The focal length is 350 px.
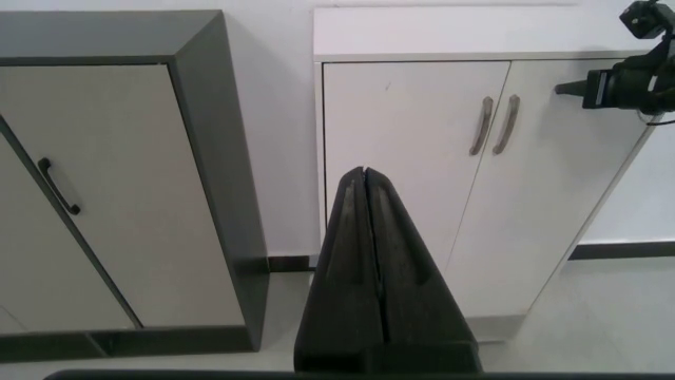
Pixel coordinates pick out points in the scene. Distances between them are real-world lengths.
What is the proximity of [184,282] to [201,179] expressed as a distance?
0.853 ft

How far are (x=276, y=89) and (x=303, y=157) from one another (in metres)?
0.17

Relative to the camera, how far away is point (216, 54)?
1.858ft

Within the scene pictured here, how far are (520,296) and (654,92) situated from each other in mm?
506

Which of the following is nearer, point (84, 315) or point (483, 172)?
point (483, 172)

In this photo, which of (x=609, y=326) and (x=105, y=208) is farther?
(x=609, y=326)

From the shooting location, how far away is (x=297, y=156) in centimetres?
79.5

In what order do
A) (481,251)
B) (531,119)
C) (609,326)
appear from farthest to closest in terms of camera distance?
(609,326), (481,251), (531,119)

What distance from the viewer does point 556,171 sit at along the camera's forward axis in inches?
20.88

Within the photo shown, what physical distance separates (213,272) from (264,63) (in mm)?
413

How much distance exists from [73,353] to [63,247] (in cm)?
39.8

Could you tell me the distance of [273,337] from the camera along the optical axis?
34.97 inches

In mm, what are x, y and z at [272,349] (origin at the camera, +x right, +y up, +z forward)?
(-161, -390, 865)

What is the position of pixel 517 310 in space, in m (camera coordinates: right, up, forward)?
(0.415, -0.266, 0.785)

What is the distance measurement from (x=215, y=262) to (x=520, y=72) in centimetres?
57.3

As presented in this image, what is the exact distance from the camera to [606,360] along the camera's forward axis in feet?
2.78

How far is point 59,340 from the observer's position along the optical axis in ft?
2.60

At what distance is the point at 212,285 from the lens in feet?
2.23

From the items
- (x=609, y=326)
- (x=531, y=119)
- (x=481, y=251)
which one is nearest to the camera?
(x=531, y=119)

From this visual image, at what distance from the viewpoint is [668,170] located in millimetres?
880

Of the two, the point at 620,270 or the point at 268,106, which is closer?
the point at 268,106

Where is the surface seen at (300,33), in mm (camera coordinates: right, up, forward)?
(-67, 297, 630)

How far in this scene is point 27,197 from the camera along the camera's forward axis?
1.736 ft
